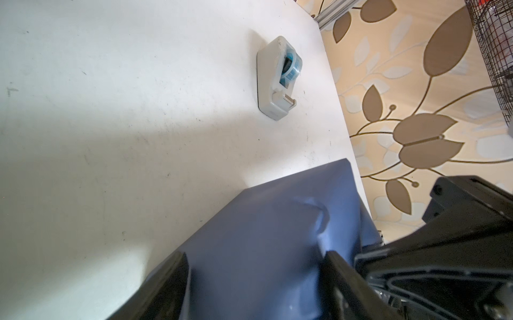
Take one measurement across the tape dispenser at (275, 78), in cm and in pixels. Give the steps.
True span: about 6.4 cm
Opposite edges: (256, 78), (296, 78)
Apparent span = 296 - 256 = 40 px
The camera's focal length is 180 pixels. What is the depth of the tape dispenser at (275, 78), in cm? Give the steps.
Depth = focal length * true span / apparent span = 180 * 6.4 / 40 = 28.8 cm
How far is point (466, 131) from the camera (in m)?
0.459
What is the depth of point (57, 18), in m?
0.137
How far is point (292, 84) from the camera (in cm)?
29.8
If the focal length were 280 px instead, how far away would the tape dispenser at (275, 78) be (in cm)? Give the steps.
Depth = focal length * true span / apparent span = 280 * 6.4 / 40 = 44.8 cm
